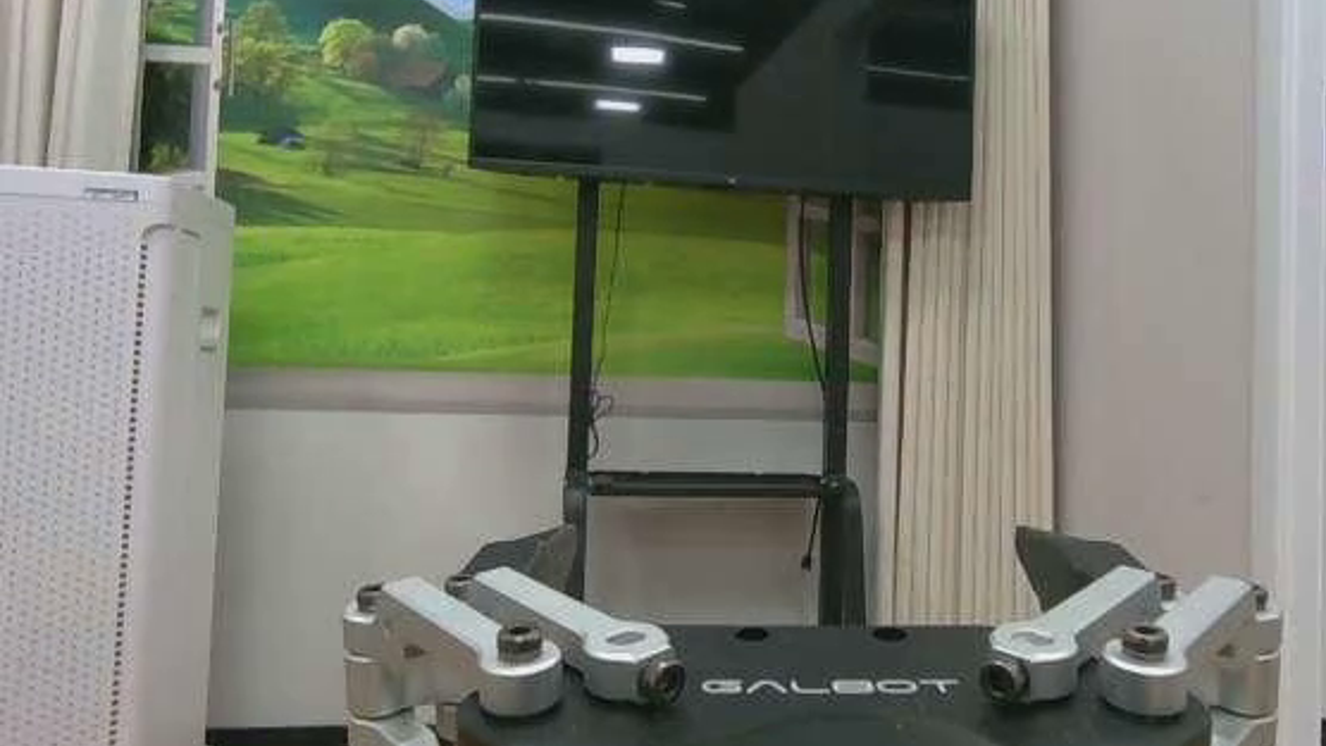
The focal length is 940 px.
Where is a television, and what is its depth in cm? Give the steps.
Position in the image: (721, 34)
Edge pixels: (475, 16), (975, 52)
Apparent size = √((975 - 475)² + (52 - 16)²) = 501 px
Actual size ≈ 95.1 cm
Distance from the camera = focal length × actual size / apparent size = 940 × 95.1 / 501 = 178.4 cm
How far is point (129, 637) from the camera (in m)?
1.336
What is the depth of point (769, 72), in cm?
176.7
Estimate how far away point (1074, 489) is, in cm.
190.9
